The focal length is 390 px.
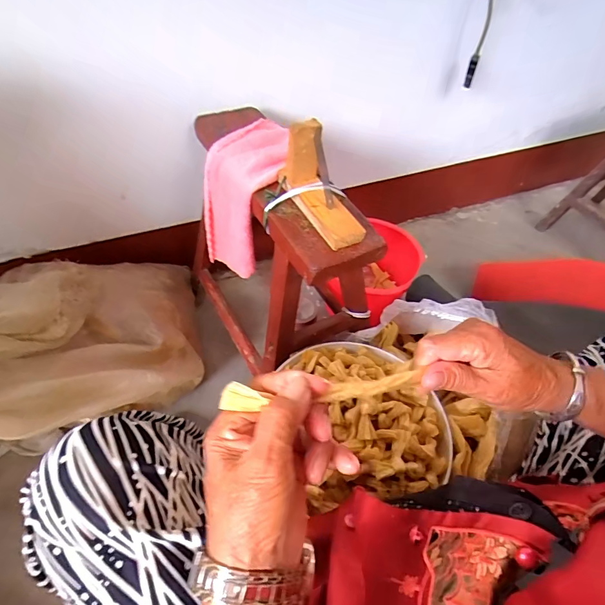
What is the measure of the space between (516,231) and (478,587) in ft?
4.309

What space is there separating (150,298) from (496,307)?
72.7cm

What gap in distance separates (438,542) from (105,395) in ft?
1.692

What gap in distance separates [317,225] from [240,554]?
0.379 meters

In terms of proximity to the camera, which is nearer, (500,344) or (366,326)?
(500,344)

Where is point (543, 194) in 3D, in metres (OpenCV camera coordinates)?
(0.900, -0.404, 1.459)

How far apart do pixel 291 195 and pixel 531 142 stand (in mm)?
1100

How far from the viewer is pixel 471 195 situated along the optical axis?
1.340 meters

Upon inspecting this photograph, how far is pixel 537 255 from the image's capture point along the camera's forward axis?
125.2 centimetres

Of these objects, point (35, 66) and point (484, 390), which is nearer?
point (484, 390)

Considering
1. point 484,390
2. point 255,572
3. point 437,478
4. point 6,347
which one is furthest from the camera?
point 6,347

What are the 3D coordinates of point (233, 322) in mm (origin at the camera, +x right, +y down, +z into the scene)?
(-132, 39, 751)

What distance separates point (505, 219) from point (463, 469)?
1086 mm

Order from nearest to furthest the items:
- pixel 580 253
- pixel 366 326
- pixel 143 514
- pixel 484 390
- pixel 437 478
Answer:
1. pixel 143 514
2. pixel 484 390
3. pixel 437 478
4. pixel 366 326
5. pixel 580 253

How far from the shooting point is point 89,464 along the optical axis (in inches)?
10.37

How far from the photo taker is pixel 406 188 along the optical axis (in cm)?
114.0

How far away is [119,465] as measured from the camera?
26.8 centimetres

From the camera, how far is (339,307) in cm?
81.8

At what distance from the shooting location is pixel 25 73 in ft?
2.308

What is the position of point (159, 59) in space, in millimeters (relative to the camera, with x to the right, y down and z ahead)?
(-230, -391, 629)

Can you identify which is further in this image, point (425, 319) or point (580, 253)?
point (580, 253)

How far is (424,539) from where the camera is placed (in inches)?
11.35

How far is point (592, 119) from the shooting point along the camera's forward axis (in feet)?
4.366
